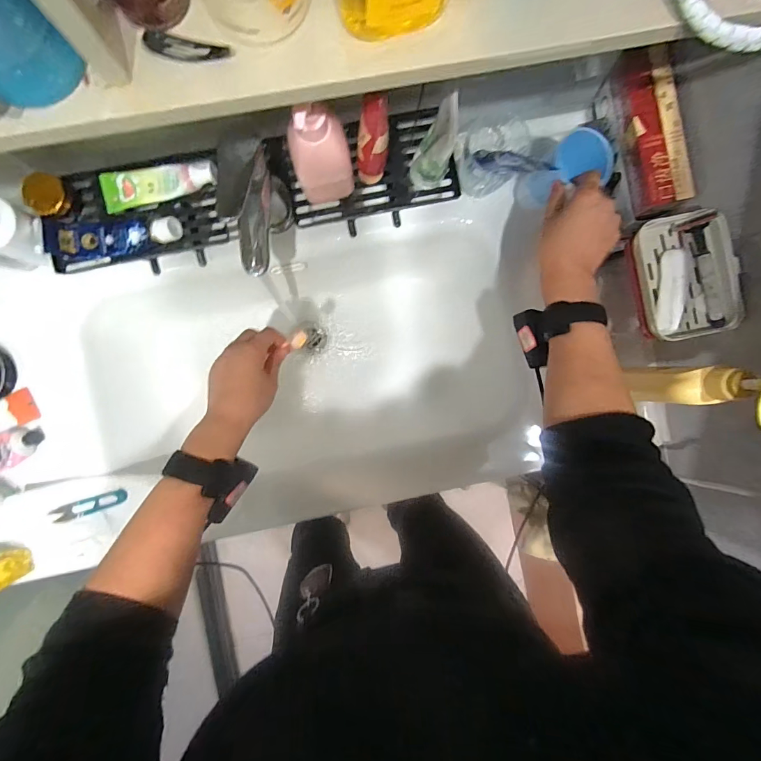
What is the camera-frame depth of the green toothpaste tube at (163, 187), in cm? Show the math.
Edges: (101, 194), (216, 178)
Physical size parallel to the image plane ≈ 13.6 cm
Apparent size = √((216 - 101)² + (194 - 178)²) = 116 px
Focal length ≈ 400 px
Depth = focal length × physical size / apparent size = 400 × 13.6 / 116 = 46.9 cm
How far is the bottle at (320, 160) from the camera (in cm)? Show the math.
Edges: (309, 104), (329, 203)
Physical size parallel to the image plane ≈ 10.5 cm
Apparent size = √((329 - 309)² + (203 - 104)²) = 101 px
Depth = focal length × physical size / apparent size = 400 × 10.5 / 101 = 41.6 cm
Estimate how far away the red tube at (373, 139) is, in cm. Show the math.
Edges: (375, 93), (370, 184)
Physical size parallel to the image plane ≈ 9.6 cm
Apparent size = √((375 - 370)² + (184 - 93)²) = 91 px
Depth = focal length × physical size / apparent size = 400 × 9.6 / 91 = 42.2 cm
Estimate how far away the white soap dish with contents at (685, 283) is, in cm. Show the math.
Edges: (676, 213), (697, 337)
Physical size parallel to the image plane ≈ 14.2 cm
Apparent size = √((697 - 676)² + (337 - 213)²) = 126 px
Depth = focal length × physical size / apparent size = 400 × 14.2 / 126 = 45.1 cm
